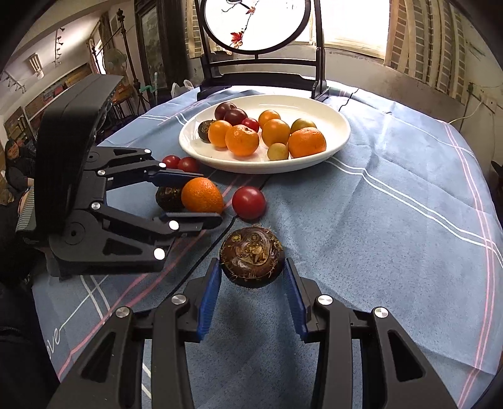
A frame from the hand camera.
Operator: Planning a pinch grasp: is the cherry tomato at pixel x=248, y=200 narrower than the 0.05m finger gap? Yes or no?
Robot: yes
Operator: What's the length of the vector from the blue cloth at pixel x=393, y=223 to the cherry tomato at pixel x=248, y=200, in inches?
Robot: roughly 6.0in
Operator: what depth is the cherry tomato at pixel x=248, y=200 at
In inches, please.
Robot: roughly 6.8in
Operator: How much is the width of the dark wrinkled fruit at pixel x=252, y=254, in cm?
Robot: roughly 3.9cm
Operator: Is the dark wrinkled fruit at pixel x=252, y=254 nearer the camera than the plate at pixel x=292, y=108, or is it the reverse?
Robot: the dark wrinkled fruit
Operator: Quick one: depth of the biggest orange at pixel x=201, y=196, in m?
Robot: roughly 0.169m
